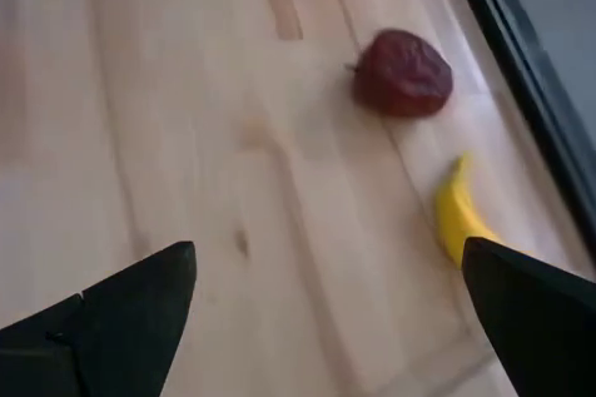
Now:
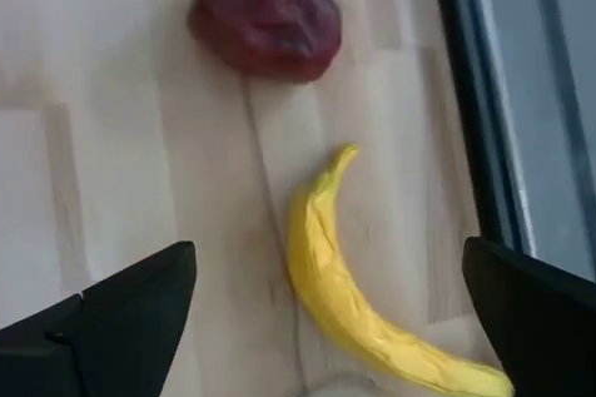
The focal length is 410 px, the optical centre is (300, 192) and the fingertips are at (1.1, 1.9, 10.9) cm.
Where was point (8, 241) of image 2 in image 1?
[259, 233]
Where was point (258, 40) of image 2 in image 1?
[410, 88]
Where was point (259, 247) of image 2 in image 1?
[417, 230]
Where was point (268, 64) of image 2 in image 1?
[414, 104]
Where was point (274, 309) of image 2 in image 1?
[436, 273]
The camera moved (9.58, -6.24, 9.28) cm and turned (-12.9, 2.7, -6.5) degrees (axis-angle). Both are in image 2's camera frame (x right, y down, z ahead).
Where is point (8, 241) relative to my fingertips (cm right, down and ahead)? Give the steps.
Match in image 1: (259, 233)
Lens distortion: small
With the camera's turn undone = (259, 233) rotated by (12.9, -2.7, 6.5) degrees = (240, 134)
Disparity in x = 240 - 8 = 232 px
Pixels from centre = 240 - 300 = -60 px
Depth = (focal length * move right - pixels from centre * move ahead) / disparity = (410 * 9.58 - (-60) * 9.28) / 232 = (3927.8 - (-556.8)) / 232 = 4484.6 / 232 = 19.3 cm
Right of the camera: about -14.0 cm
Down from the camera: about 2.3 cm
From the fingertips = (right, down, depth) - fingertips = (-14.0, 2.3, 19.3) - (1.1, 1.9, 10.9) = (-15.1, 0.4, 8.4) cm
Is that point where the fingertips would close? no
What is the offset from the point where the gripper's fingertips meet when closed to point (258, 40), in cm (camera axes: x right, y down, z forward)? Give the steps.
Match in image 1: (410, 88)
Lens distortion: small
With the camera's turn undone = (410, 88) rotated by (12.9, -2.7, 6.5) degrees = (415, -2)
Disparity in x = 415 - 258 = 157 px
Pixels from centre = 415 - 300 = 115 px
Depth = (focal length * move right - pixels from centre * move ahead) / disparity = (410 * 9.58 - 115 * 9.28) / 157 = (3927.8 - 1067.2) / 157 = 2860.6 / 157 = 18.2 cm
Right of the camera = (x - centre x) * depth / focal length = (258 - 300) * 18.2 / 410 = -1.9 cm
Down from the camera = (y - centre y) * depth / focal length = (40 - 192) * 18.2 / 410 = -6.7 cm
From the fingertips = (right, down, depth) - fingertips = (-1.9, -6.7, 18.2) - (1.1, 1.9, 10.9) = (-3.0, -8.6, 7.3) cm
Is that point where the fingertips would close? no
